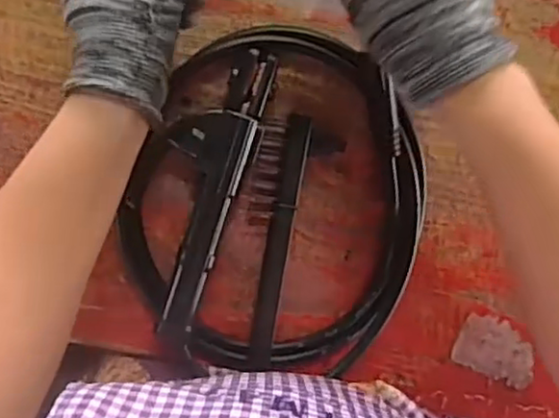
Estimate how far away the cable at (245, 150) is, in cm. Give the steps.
Edge pixels: (273, 24), (273, 370)
Real size ≈ 23.5 cm
Size in pixels = 370 − 24 = 346 px
Focal length ≈ 660 px
Distance from the camera = focal length × real size / size in pixels = 660 × 23.5 / 346 = 44.8 cm
